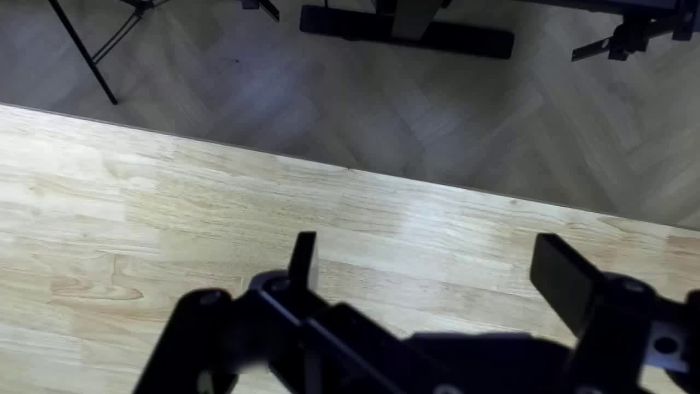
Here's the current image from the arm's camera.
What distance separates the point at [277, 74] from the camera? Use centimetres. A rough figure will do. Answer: The camera is 125 centimetres from the point at [277, 74].
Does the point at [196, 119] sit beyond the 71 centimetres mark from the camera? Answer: Yes.
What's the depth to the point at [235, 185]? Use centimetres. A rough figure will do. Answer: Close to 57 centimetres.
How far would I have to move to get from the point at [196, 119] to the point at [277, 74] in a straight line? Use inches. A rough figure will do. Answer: It's about 12 inches.
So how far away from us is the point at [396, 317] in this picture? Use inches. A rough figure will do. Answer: 24 inches, roughly.
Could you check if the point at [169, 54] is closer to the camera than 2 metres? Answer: Yes.
